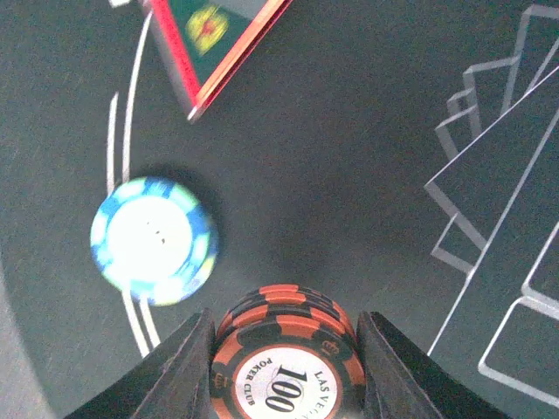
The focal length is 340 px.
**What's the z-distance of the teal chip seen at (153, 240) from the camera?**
11.7 centimetres

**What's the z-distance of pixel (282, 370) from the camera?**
8.1 centimetres

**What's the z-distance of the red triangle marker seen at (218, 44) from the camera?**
11.5 centimetres

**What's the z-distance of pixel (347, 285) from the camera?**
13.0 centimetres

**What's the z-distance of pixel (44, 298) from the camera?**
13.1 centimetres

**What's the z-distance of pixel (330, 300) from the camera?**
9.3 centimetres

